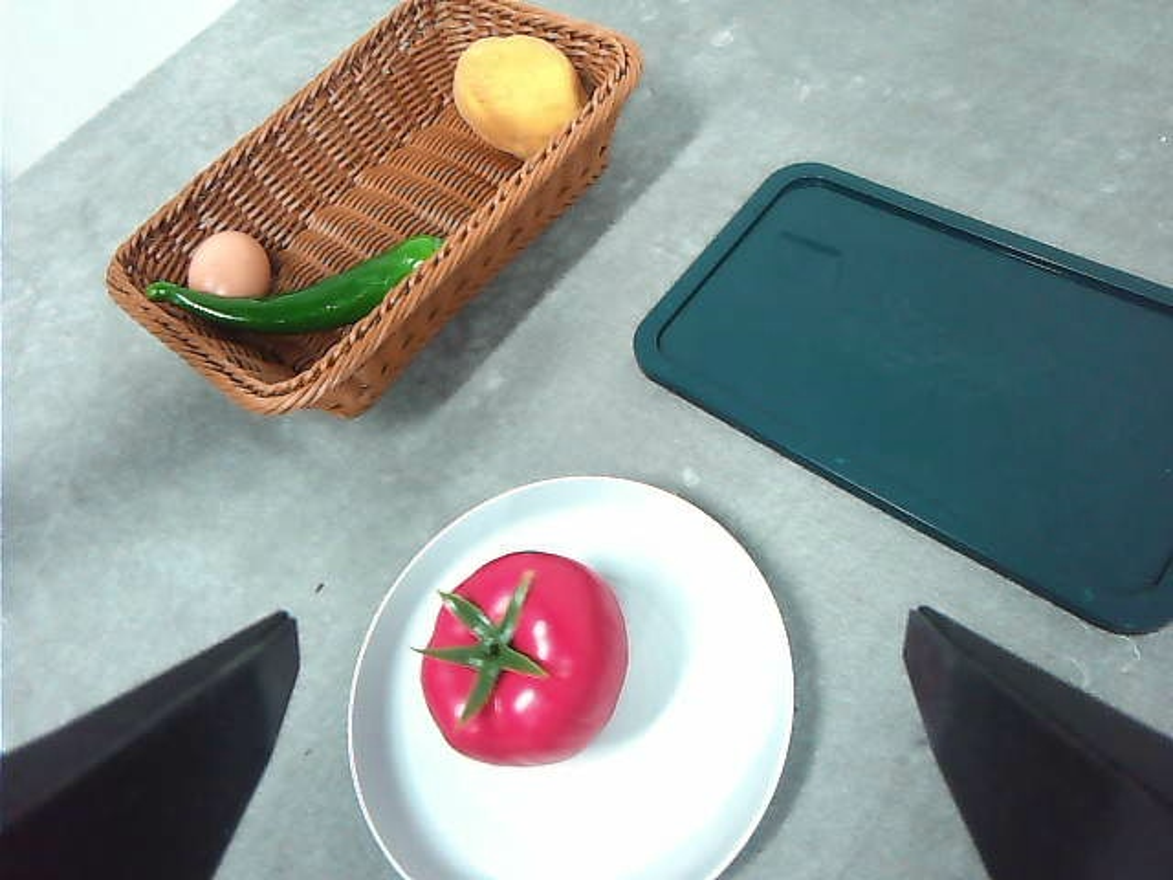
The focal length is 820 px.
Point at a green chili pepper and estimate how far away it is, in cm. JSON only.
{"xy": [301, 301], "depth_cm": 45.6}
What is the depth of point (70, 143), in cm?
66.5
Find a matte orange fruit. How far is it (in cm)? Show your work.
Location: (517, 94)
Opposite edges: (471, 129), (558, 50)
Apparent size = √((558 − 471)² + (129 − 50)²) = 118 px
Real size ≈ 6.7 cm
Distance = focal length × real size ÷ apparent size = 820 × 6.7 ÷ 118 = 46.6 cm
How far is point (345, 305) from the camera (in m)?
0.45
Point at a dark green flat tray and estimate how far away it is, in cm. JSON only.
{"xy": [955, 385], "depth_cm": 38.2}
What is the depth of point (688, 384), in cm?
41.1
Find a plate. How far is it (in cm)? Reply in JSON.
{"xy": [706, 715], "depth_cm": 33.0}
